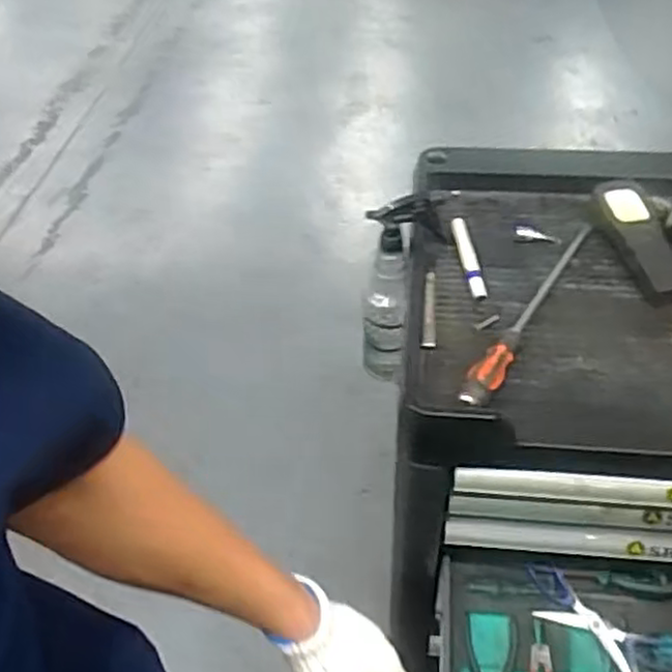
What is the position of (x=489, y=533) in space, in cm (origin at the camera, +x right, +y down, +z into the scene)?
(18.5, 23.9, 88.3)

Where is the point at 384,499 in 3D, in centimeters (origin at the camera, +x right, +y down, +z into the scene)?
(12.0, 40.3, 180.1)

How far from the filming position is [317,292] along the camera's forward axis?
2074mm

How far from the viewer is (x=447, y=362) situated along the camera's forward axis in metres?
0.80

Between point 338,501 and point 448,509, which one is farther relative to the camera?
point 338,501

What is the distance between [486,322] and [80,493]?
1.728 ft

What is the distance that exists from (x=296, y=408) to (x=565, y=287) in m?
1.19

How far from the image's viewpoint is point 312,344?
6.620 feet

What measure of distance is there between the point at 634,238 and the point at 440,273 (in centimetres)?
23.5

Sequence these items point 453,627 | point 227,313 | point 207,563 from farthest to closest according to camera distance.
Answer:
point 227,313, point 453,627, point 207,563

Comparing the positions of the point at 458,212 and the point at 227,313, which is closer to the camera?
the point at 458,212

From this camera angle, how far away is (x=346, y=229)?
2.12 metres

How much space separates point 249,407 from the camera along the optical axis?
204.4 cm

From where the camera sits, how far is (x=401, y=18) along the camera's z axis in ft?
7.96

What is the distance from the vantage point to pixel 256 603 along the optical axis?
0.51m

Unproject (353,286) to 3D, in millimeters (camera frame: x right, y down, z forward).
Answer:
(48, -136, 2031)

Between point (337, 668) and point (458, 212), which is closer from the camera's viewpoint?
point (337, 668)

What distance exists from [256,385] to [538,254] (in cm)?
126.9

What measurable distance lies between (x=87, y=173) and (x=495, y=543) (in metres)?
1.81

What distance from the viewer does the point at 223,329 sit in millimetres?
2139

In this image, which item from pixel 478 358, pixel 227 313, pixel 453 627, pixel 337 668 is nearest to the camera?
pixel 337 668

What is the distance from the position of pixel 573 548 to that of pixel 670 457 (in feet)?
0.70

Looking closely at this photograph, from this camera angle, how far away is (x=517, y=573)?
0.96 metres
